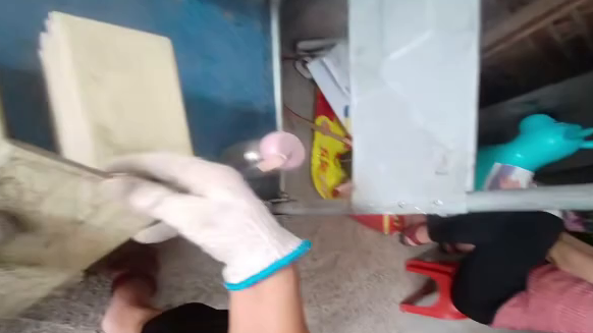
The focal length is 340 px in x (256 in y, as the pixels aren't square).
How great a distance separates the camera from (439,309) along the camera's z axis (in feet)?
3.497

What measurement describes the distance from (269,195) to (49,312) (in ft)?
1.540

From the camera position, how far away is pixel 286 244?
0.215m

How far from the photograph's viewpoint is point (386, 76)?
0.447 meters

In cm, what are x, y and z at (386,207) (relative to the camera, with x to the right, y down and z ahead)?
(10.5, 6.7, 42.0)

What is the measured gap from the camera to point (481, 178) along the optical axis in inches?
45.37

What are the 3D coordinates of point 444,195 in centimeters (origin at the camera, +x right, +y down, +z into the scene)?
(15.5, 4.3, 38.2)

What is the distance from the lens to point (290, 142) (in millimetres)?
479

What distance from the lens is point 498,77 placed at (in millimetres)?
1299

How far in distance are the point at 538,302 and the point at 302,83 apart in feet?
3.209

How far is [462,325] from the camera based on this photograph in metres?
1.445

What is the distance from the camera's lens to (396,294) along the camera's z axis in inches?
44.05

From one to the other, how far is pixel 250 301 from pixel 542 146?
1.178 metres

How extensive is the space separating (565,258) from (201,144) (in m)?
0.955

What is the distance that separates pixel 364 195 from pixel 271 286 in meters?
0.255

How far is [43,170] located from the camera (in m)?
0.175

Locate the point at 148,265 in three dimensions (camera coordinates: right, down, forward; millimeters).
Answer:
(-280, 239, 585)
